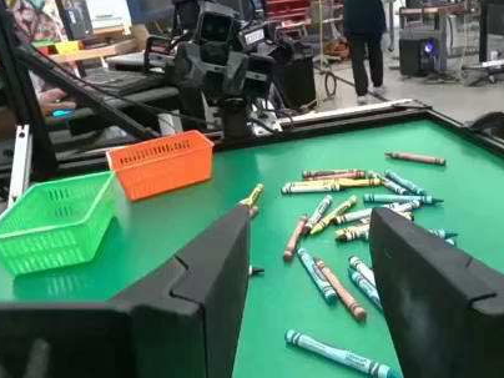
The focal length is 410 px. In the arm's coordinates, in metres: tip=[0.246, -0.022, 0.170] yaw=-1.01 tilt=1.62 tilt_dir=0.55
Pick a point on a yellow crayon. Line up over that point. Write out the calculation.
Yellow crayon: at (318, 227)
Spot straight below the gripper: below the image
Offset right in the image ≈ 0.021 m
Offset up in the image ≈ 0.312 m
Image right, in the arm's axes = (cos(yaw), sin(yaw)) = (cos(-1.01), sin(-1.01)) = (0.532, -0.847)
Image up, in the arm's axes = (-sin(yaw), cos(yaw)) = (0.847, 0.532)
Move = offset right · image right + offset up · image up = 0.021 · (0.532, -0.847) + 0.312 · (0.847, 0.532) = (0.275, 0.148) m
New position = tip + move = (0.246, -0.022) + (0.275, 0.148) = (0.521, 0.126) m
Distance to move = √(0.275² + 0.148²) = 0.312 m
Lined up before moving (within 0.02 m)? 0.312 ≥ 0.02, so no
